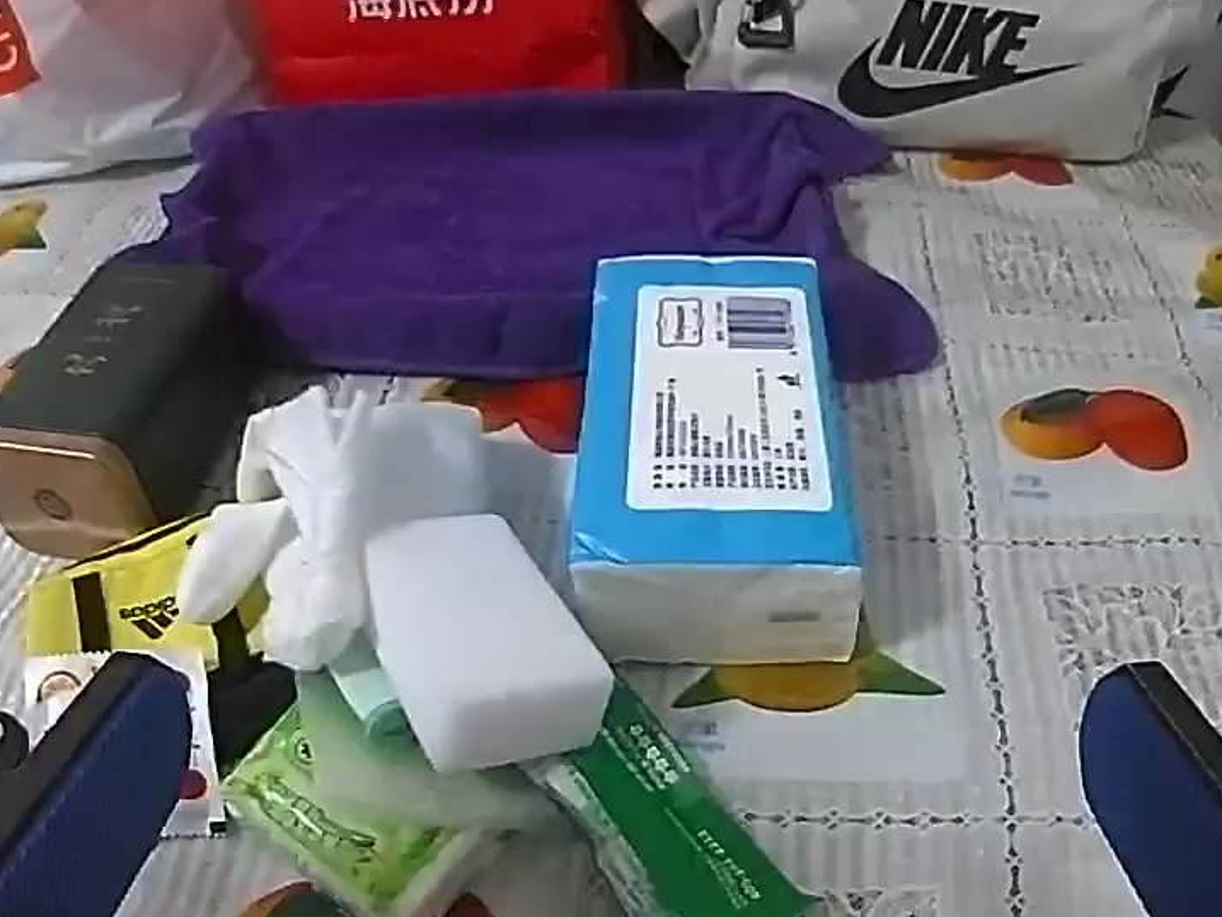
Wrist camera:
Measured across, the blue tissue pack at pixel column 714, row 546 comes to 8.7 cm.
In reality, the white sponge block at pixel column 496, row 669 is 5.4 cm wide.
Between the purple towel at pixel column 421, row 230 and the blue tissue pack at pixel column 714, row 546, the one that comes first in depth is the blue tissue pack.
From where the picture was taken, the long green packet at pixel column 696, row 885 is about 26.2 cm away.
